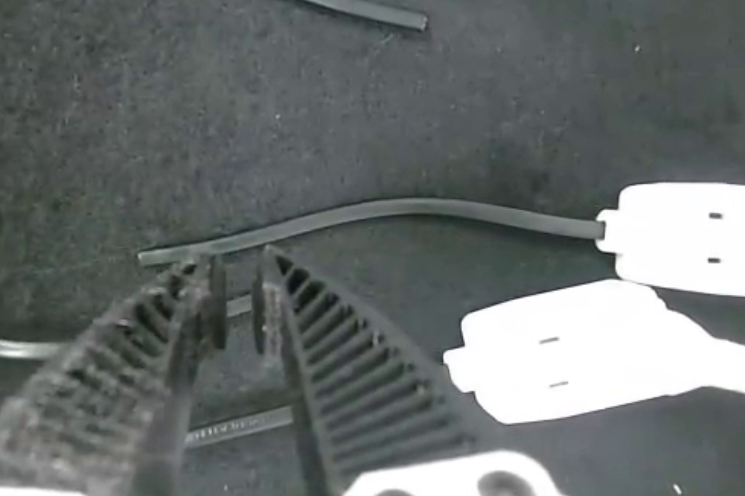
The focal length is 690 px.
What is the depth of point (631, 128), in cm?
19.8
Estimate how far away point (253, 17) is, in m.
0.20
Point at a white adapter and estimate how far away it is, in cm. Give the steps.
Location: (597, 346)
Edges: (599, 281), (613, 407)
Size in pixels = sqrt((613 - 599)^2 + (407 - 281)^2) = 127 px
True size ≈ 3.3 cm
Distance = focal length * true size / size in pixels = 690 * 3.3 / 127 = 17.9 cm
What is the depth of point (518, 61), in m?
0.20
